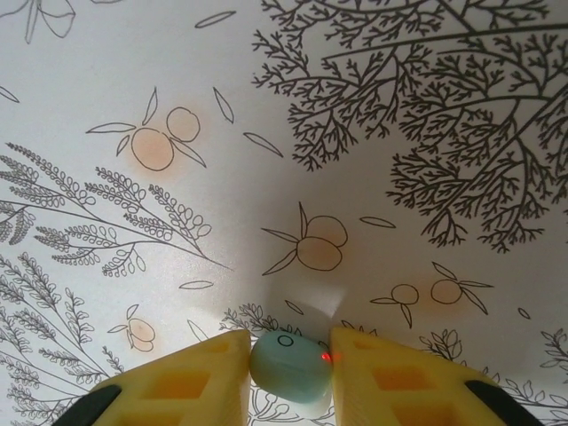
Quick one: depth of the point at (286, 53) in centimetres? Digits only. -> 6.9
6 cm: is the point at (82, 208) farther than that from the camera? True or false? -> true
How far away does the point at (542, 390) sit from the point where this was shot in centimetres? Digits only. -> 8.3
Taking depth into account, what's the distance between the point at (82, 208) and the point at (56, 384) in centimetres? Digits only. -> 8.4
